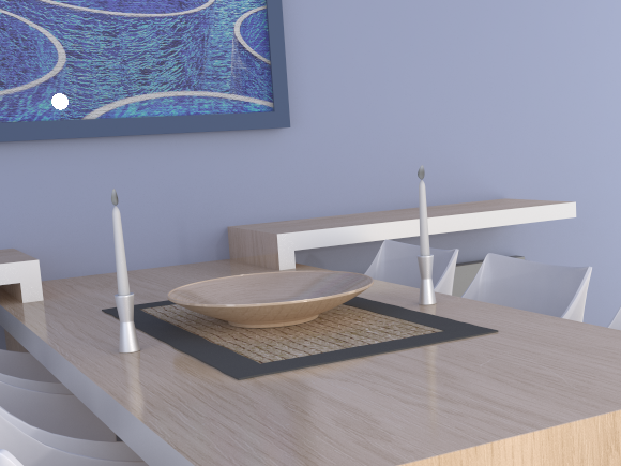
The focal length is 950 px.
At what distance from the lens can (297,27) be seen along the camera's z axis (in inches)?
144

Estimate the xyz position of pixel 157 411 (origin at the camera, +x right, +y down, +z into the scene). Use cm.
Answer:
(-25, 29, 156)

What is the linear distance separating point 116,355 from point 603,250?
300cm

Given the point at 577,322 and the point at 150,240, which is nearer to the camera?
the point at 577,322

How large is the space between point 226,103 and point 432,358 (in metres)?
1.91

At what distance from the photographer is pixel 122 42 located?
3.32 metres

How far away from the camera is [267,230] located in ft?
10.9

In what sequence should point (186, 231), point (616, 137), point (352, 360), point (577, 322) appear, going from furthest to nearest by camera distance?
point (616, 137) → point (186, 231) → point (577, 322) → point (352, 360)

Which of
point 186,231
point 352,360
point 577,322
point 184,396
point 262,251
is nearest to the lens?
point 184,396

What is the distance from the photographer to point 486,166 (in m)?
4.09

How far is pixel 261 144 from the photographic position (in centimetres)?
363

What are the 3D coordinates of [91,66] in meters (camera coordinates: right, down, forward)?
(-0.73, -0.55, 3.28)

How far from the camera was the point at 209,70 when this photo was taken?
346 centimetres

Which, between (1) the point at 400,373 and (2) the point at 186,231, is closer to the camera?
(1) the point at 400,373

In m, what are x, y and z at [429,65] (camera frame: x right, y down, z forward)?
(0.49, -0.69, 3.94)

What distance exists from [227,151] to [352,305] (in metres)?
1.34

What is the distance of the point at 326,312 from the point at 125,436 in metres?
0.82

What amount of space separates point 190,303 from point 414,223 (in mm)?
1458

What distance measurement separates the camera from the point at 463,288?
3.98 m

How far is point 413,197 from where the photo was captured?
3.94 metres

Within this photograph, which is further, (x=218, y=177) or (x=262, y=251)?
(x=218, y=177)

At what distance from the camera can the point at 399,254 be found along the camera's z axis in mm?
3204

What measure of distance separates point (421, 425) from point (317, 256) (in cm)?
240
